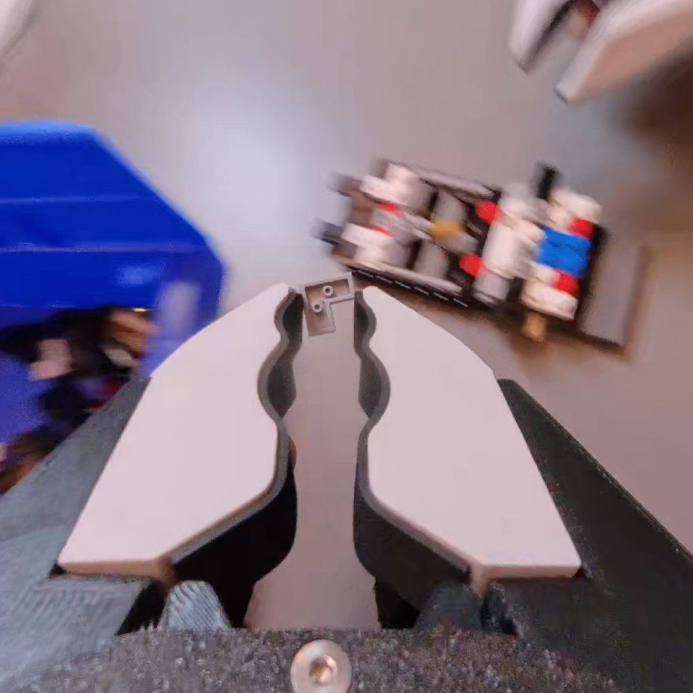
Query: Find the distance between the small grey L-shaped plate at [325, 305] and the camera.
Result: 14.4 cm
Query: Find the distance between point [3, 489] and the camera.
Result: 20.1 cm
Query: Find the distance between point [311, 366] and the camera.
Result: 20.9 cm
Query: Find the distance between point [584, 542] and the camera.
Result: 6.8 cm
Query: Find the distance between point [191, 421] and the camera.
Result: 8.3 cm
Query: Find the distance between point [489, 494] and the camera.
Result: 7.4 cm
